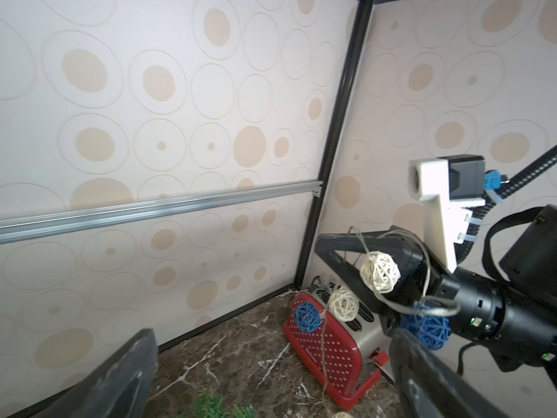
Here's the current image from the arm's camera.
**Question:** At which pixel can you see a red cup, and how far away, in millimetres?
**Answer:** This photo doesn't show any red cup.

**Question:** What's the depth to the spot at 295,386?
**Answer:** The depth is 647 mm.

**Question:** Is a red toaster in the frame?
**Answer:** yes

